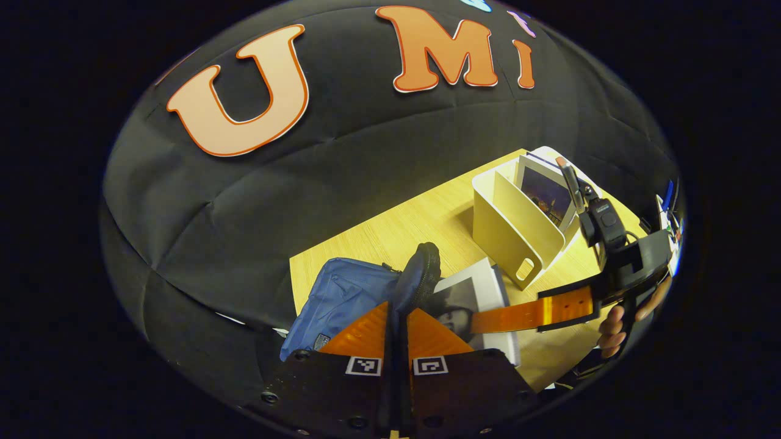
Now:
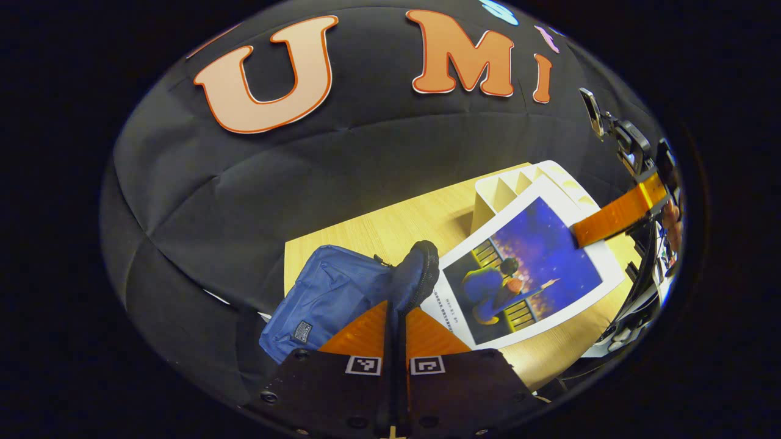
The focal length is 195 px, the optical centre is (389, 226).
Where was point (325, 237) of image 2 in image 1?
[328, 249]
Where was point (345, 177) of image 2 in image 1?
[339, 187]
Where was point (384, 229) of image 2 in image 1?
[385, 235]
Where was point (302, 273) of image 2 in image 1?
[314, 288]
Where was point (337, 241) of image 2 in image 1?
[340, 251]
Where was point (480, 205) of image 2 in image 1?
[479, 202]
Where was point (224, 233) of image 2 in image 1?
[227, 257]
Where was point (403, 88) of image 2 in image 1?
[385, 90]
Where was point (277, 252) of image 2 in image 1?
[283, 269]
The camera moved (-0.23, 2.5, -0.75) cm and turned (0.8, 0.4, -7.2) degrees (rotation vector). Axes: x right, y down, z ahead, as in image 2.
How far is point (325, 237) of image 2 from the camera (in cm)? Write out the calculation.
Same point in image 1: (328, 249)
Lens distortion: small
Corrected for the turn = (328, 249) rotated by (-0.8, -0.4, 7.2) degrees = (324, 244)
Parallax in y = 244 − 237 = 7 px, too small to triangulate
Depth by eye ≈ 61.0 cm
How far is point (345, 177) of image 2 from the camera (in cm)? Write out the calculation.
Same point in image 1: (339, 187)
Lens distortion: too large to triangulate
Depth by eye ≈ 50.6 cm
